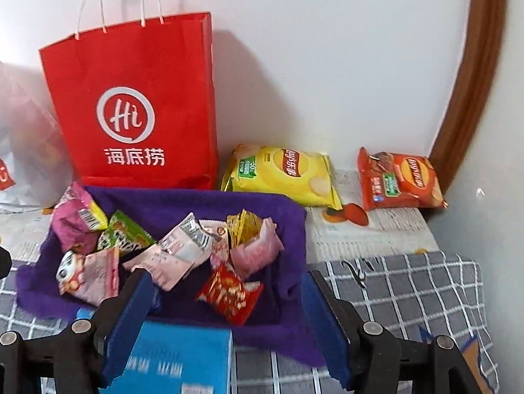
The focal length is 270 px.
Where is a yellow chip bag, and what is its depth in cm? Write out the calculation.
Position in the image: (283, 174)
Opposite edges: (227, 166), (335, 183)
Apparent span = √((335 − 227)² + (183 − 166)²) = 109 px
Actual span ≈ 17.8 cm
Distance = focal length × actual span / apparent span = 270 × 17.8 / 109 = 44.1 cm
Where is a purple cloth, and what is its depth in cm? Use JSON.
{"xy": [283, 222], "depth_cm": 36.0}
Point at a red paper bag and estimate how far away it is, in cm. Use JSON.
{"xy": [135, 99], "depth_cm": 30.3}
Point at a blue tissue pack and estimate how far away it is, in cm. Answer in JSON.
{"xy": [174, 370], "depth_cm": 18.6}
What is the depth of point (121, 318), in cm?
7.9
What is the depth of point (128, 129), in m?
0.33
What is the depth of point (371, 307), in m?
0.28
